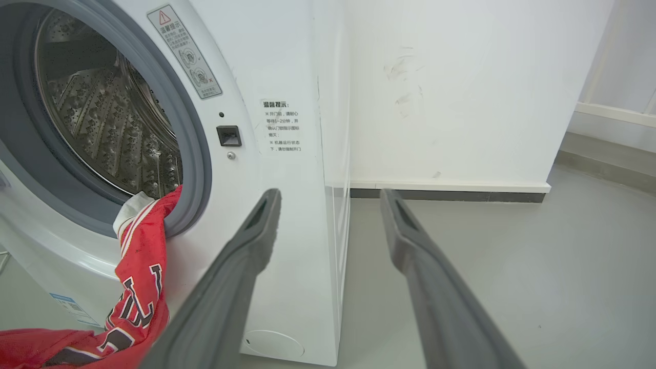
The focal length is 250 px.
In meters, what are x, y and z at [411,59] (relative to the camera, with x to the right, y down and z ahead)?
(0.246, -0.353, 0.727)

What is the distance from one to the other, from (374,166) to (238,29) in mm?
769

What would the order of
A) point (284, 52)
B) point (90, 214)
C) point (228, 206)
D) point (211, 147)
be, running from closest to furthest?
point (284, 52), point (211, 147), point (228, 206), point (90, 214)

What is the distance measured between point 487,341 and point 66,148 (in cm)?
60.7

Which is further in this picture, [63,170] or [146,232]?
[63,170]

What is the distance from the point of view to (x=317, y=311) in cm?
38.3

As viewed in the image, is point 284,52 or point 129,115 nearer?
point 284,52

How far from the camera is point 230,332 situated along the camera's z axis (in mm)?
61

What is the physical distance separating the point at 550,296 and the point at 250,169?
2.485 feet

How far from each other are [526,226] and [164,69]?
100.3cm

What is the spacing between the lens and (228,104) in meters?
0.249

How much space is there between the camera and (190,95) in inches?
9.82

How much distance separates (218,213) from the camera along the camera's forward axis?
1.082 feet

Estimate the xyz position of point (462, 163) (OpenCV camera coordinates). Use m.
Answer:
(0.463, -0.060, 0.859)

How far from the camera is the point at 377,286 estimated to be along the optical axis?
2.158 feet

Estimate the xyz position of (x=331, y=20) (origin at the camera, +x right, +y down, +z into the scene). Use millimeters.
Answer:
(6, -176, 275)

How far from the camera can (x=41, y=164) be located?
369 millimetres

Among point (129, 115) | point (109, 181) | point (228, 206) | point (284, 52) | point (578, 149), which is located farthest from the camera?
point (578, 149)

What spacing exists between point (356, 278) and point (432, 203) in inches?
17.21

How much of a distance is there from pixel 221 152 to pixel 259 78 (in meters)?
0.107

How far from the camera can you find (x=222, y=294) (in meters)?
0.065

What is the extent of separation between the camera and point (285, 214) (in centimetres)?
28.6

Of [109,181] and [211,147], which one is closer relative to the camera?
[211,147]
